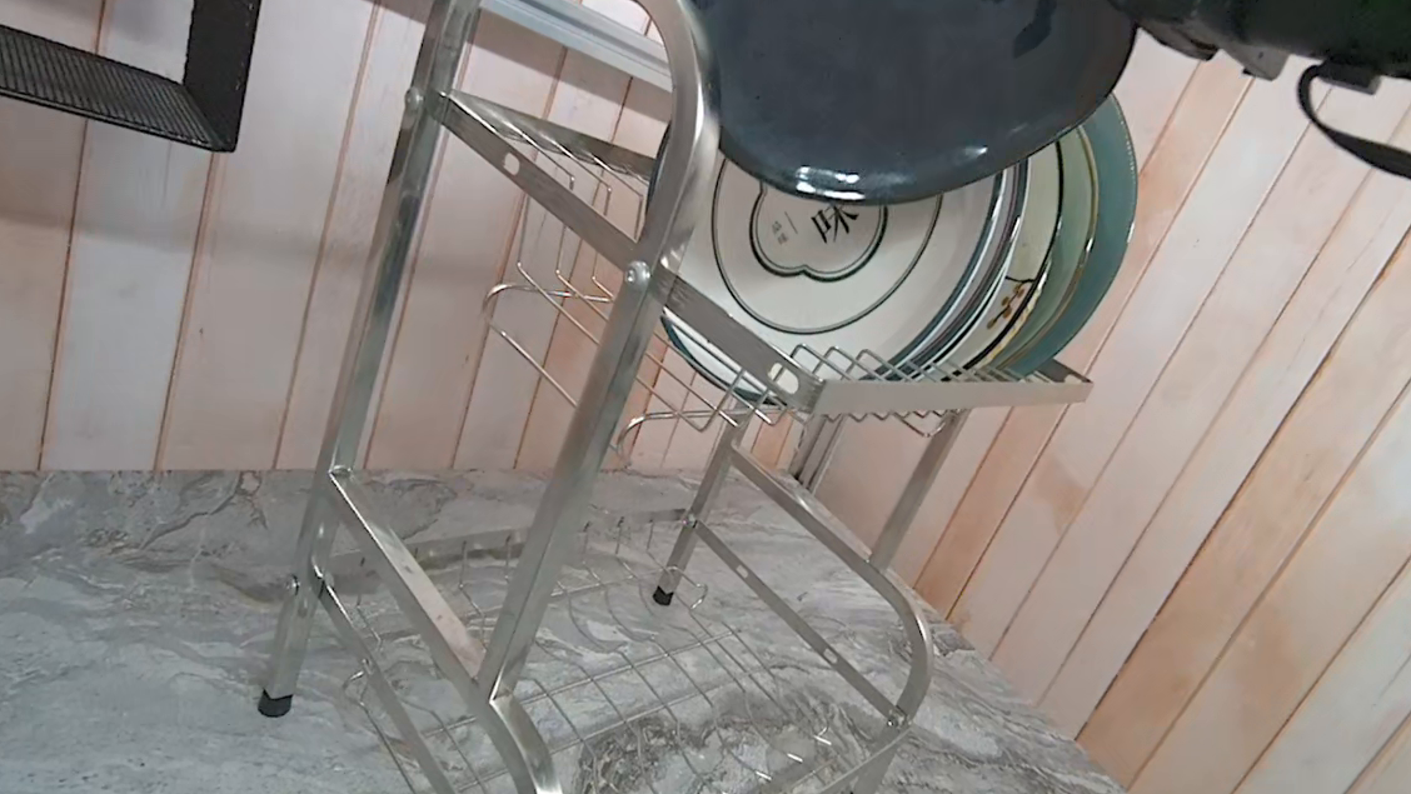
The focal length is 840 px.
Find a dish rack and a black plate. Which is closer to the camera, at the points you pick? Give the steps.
Dish rack: pixel (603, 739), depth: about 55.9 cm
Black plate: pixel (911, 51), depth: about 35.8 cm
Depths: 35.8 < 55.9
Closer to the camera: black plate
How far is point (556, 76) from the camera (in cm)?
68.5
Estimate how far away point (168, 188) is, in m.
0.546
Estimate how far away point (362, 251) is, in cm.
64.8
